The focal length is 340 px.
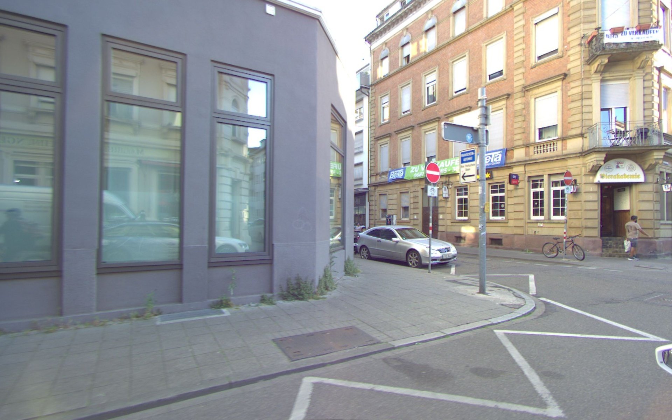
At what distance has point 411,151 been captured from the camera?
25.1 m

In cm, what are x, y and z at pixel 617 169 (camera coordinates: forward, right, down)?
(1503, 1219, -180)

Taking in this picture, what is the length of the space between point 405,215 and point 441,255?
46.9 feet

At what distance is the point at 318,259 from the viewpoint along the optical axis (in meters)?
6.80

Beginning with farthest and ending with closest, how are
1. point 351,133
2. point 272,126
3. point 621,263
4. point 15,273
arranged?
point 621,263 → point 351,133 → point 272,126 → point 15,273

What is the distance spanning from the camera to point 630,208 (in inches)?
596

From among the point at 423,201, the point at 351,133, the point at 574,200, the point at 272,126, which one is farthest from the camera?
the point at 423,201

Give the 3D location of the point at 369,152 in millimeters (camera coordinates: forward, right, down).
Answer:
(29310, 2659, -4881)

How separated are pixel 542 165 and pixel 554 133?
1530 millimetres

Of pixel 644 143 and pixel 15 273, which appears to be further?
pixel 644 143

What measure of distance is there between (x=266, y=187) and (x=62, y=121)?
2.90 m

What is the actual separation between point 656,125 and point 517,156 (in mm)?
5575

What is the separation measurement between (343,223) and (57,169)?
5855mm

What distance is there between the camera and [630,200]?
1515cm

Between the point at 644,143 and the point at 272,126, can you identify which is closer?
the point at 272,126

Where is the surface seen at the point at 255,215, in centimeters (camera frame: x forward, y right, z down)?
(637, -154, 6)

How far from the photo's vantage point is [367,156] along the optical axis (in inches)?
1156

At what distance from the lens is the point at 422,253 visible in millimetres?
11651

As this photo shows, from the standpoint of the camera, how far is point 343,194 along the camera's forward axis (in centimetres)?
900

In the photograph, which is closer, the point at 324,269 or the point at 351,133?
the point at 324,269

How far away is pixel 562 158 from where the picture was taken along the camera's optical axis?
1614cm

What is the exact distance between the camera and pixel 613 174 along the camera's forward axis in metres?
15.1

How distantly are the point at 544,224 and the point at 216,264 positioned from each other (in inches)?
652
